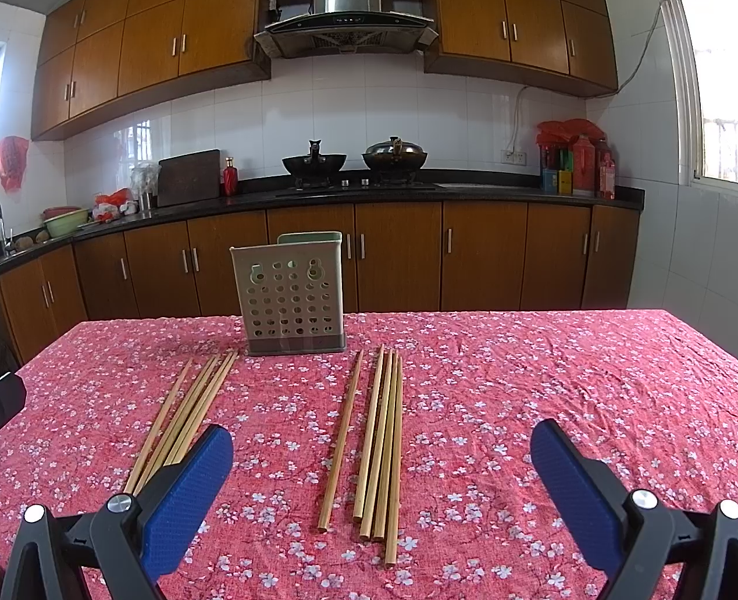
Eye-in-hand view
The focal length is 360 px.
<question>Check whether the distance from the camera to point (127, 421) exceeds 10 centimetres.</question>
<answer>Yes.</answer>
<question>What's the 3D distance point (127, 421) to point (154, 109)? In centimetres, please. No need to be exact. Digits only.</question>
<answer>219</answer>
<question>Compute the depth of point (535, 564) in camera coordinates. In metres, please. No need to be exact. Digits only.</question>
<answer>0.16</answer>
